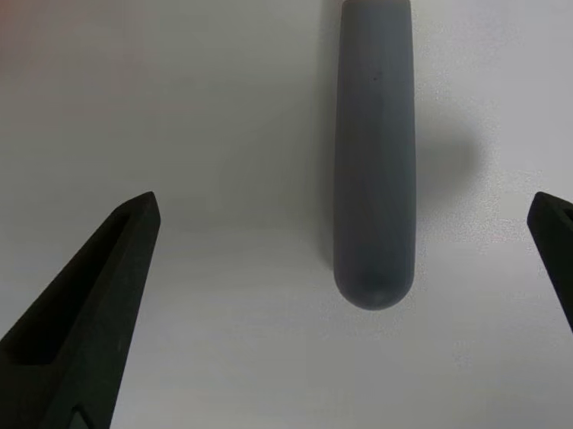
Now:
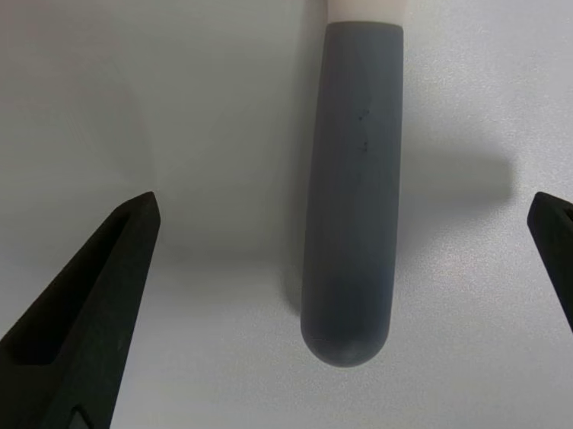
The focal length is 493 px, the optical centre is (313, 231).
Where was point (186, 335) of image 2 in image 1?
[232, 292]
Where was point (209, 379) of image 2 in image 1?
[254, 333]
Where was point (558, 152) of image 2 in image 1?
[564, 106]
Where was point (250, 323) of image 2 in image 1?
[289, 279]
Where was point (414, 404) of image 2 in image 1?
[443, 353]
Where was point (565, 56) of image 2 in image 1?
[563, 16]
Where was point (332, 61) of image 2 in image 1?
[349, 32]
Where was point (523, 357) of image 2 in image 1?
[545, 305]
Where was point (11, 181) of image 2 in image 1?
[80, 158]
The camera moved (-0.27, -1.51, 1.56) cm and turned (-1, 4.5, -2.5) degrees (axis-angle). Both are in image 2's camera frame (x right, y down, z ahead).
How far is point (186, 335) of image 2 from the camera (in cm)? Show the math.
Same point in image 1: (232, 292)
Lens distortion: small
Corrected for the turn = (232, 292) rotated by (1, -4.5, 2.5) degrees = (189, 280)
Parallax in y = 280 − 335 = -55 px
Pixels from centre = 280 − 231 = 49 px
Depth = (focal length × move down − pixels from centre × move ahead) ÷ parallax = (493 × (-1.51) − 49 × 1.56) ÷ (-55) = (-744.43 − 76.44) ÷ (-55) = -820.87 ÷ (-55) = 14.9 cm
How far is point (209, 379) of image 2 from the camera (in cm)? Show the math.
Same point in image 1: (254, 333)
Lens distortion: small
Corrected for the turn = (254, 333) rotated by (1, -4.5, 2.5) degrees = (210, 322)
Parallax in y = 322 − 379 = -57 px
Pixels from centre = 322 − 231 = 91 px
Depth = (focal length × move down − pixels from centre × move ahead) ÷ parallax = (493 × (-1.51) − 91 × 1.56) ÷ (-57) = (-744.43 − 141.96) ÷ (-57) = -886.39 ÷ (-57) = 15.6 cm
